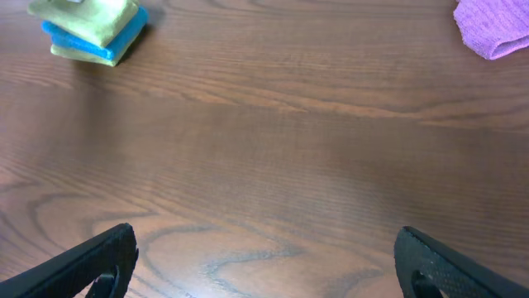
Lining the jaws up with the purple cloth at 493,20 requires a translation of 0.30m to the right and 0.08m up.
To be level with the purple cloth at 493,20, the gripper must still advance 0.31m.
